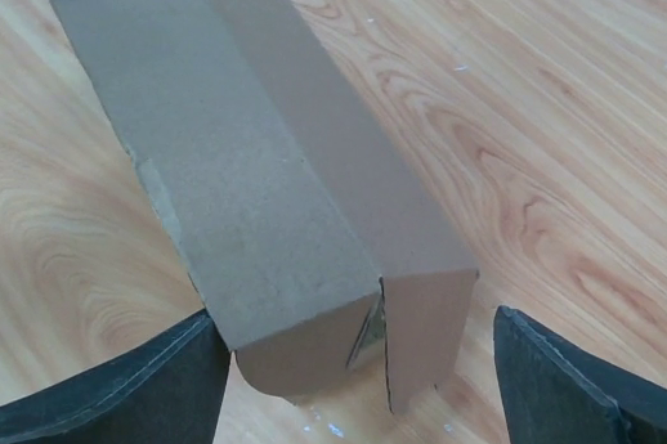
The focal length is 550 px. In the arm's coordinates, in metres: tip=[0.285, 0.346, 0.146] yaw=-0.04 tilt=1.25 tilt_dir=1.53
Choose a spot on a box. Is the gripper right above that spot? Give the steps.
Box: at (328, 259)
Spot straight below the gripper: (340, 323)
Offset right in the image ~ -0.003 m
Offset up in the image ~ 0.016 m
Image right, in the arm's axes = (cos(yaw), sin(yaw)) = (cos(-0.04), sin(-0.04)) = (0.999, -0.040)
Image up, in the arm's axes = (-sin(yaw), cos(yaw)) = (0.040, 0.999)
Move = offset right * image right + offset up * image up = -0.003 * (0.999, -0.040) + 0.016 * (0.040, 0.999) = (-0.002, 0.016) m
New position = tip + move = (0.285, 0.346) + (-0.002, 0.016) = (0.283, 0.362) m
Length of the move = sqrt((-0.002)**2 + 0.016**2) = 0.016 m
Lined up (within 0.02 m)? 0.016 < 0.02, so yes
